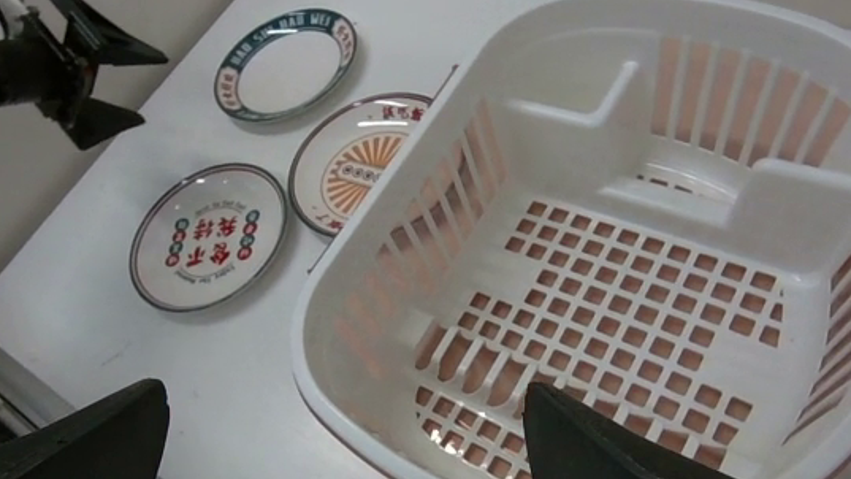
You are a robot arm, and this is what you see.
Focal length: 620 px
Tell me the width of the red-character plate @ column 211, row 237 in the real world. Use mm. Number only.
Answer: 197
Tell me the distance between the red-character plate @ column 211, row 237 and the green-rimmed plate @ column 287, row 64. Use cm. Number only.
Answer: 27.4
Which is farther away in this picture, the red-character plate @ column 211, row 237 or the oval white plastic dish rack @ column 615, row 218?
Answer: red-character plate
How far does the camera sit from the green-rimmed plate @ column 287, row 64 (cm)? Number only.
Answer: 81.9
